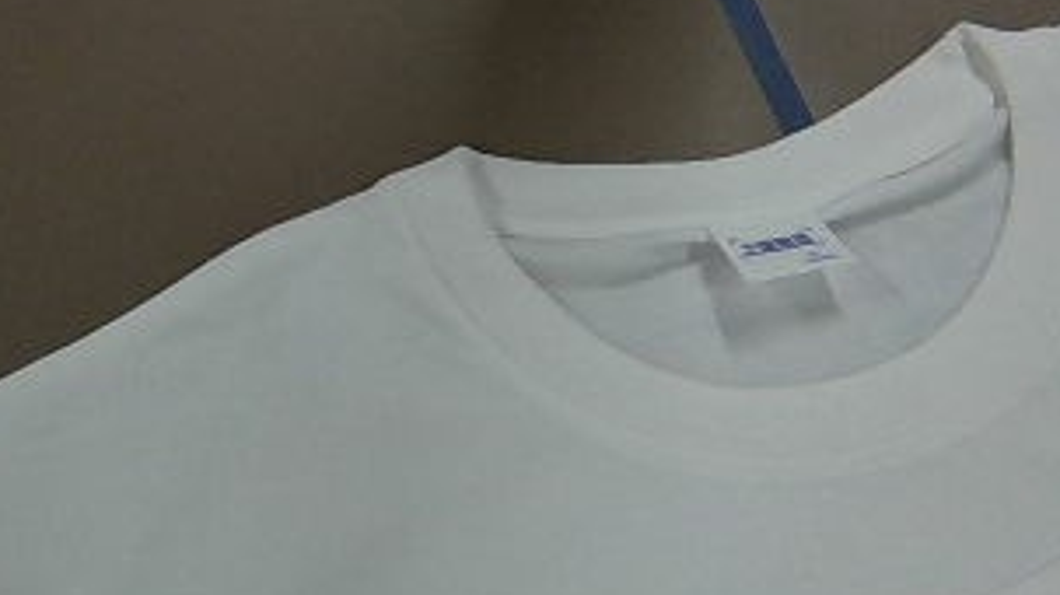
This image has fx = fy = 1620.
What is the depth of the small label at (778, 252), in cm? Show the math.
True size ~ 3.1 cm
Edge pixels: (728, 258), (843, 245)
Size in pixels = sqrt((843 - 728)**2 + (258 - 245)**2) = 116 px
Depth = focal length * true size / size in pixels = 1620 * 3.1 / 116 = 43.3 cm
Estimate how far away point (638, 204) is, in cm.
44.8
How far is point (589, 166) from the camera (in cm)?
46.0
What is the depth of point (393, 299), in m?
0.435
